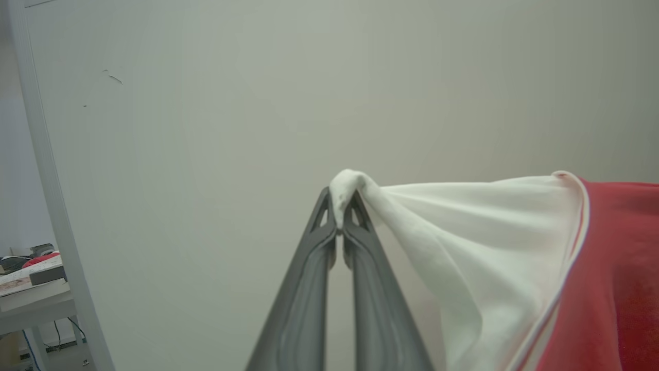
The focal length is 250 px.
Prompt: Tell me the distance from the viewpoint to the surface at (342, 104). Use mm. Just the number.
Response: 461

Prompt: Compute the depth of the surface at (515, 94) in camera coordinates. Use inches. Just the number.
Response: 18.5

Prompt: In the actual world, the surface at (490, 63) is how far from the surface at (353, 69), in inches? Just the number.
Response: 9.9

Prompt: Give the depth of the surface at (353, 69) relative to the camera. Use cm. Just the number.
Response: 45.8

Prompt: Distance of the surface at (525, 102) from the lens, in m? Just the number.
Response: 0.477

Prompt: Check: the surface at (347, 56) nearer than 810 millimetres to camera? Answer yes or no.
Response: Yes.

